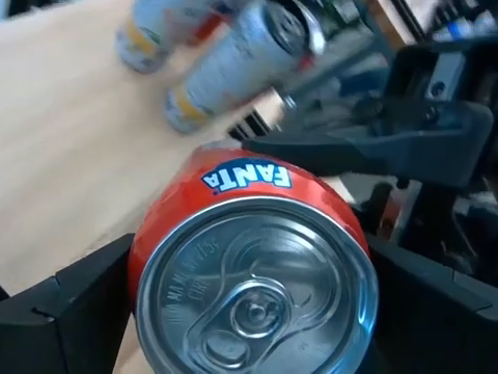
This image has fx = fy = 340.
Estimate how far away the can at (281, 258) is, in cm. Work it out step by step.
Actual size ≈ 5.7 cm
Opposite edges: (130, 258), (369, 258)
Size in the image = 369 − 130 = 239 px
Depth = focal length × actual size ÷ size in the image = 340 × 5.7 ÷ 239 = 8.1 cm
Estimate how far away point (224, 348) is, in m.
0.078
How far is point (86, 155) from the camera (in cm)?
30.0
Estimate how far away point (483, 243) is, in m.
0.149
